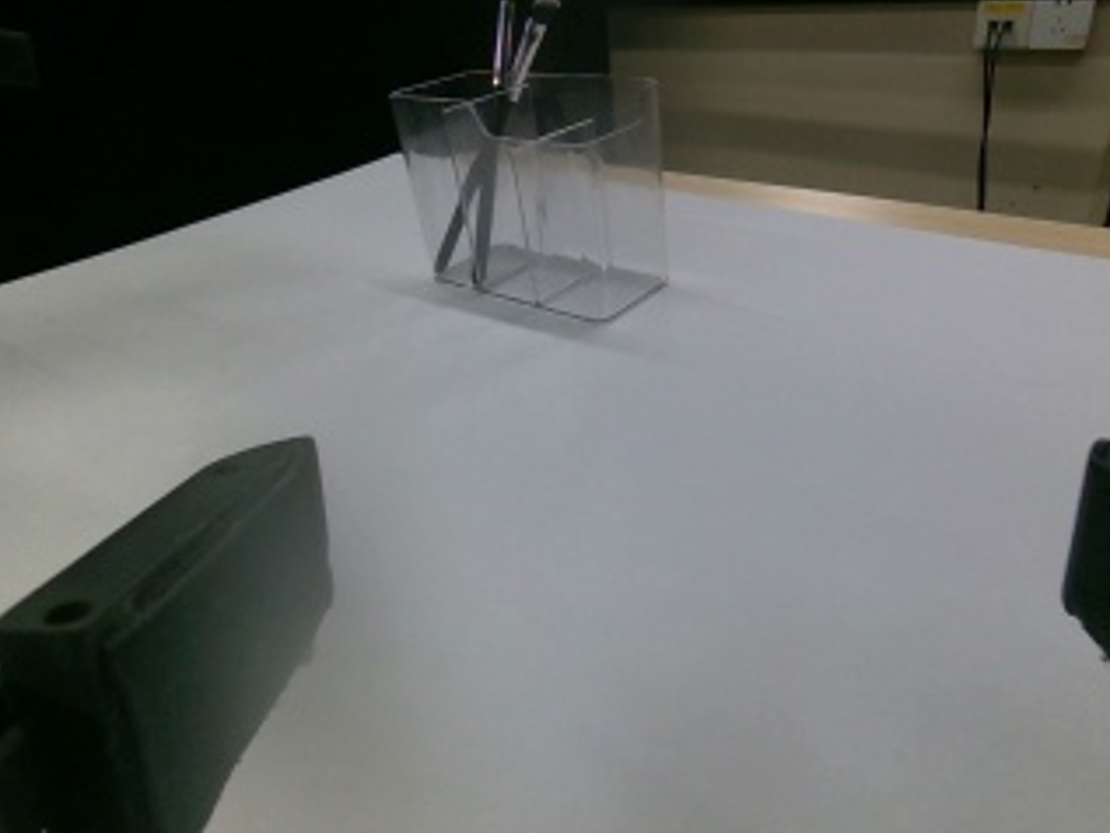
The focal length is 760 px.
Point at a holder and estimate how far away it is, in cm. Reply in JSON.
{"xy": [540, 187], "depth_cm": 34.0}
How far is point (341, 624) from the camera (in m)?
0.22
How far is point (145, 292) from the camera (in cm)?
46.3
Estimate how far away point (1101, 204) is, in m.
1.31
